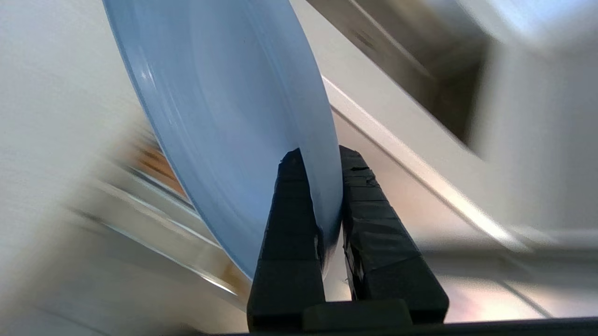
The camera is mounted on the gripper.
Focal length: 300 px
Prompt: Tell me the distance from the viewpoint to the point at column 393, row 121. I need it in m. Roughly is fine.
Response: The point at column 393, row 121 sits about 0.56 m away.

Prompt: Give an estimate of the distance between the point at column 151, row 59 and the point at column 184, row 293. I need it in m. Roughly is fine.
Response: Somewhere around 1.04 m.

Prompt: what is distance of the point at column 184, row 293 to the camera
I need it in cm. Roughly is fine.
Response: Its depth is about 106 cm.

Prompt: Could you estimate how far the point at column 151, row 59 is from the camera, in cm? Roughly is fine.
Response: Maybe 20 cm.

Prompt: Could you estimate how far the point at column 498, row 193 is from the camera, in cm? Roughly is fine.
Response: 66 cm from the camera.

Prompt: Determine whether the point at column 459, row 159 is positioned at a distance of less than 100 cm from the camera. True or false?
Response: true

